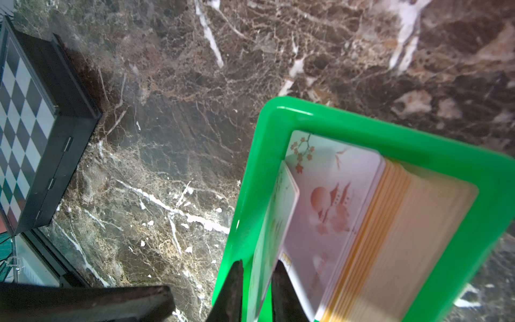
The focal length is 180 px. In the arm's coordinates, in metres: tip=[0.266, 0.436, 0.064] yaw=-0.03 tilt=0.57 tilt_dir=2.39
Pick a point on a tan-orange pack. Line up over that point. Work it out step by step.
Tan-orange pack: at (404, 223)
Where the gripper would land: (280, 232)
Error right in the image: about 0.065 m
Error up in the image: about 0.029 m
Image right, in the arm's axes = (cos(yaw), sin(yaw)) = (cos(-0.03), sin(-0.03)) = (1.000, -0.030)
Image up, in the arm's axes = (-sin(yaw), cos(yaw)) = (0.030, 1.000)
Move = error right * image right + error up * image up = 0.065 * (1.000, -0.030) + 0.029 * (0.030, 1.000) = (0.066, 0.027) m
Goal = tip + move = (0.266, 0.436) + (0.066, 0.027) = (0.332, 0.463) m
Distance to move = sqrt(0.066^2 + 0.027^2) = 0.071 m
Lined up already (within 0.02 m)? 0.071 >= 0.02, so no
